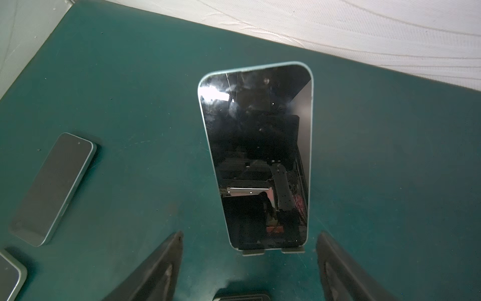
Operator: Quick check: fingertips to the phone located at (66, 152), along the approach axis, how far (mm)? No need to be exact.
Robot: 175 millimeters more.
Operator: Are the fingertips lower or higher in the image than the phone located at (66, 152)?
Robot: In the image, the fingertips appear lower than the phone located at (66, 152).
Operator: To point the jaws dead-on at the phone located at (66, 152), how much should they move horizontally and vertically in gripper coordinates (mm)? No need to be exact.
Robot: Go 288 millimeters left and 42 millimeters down.
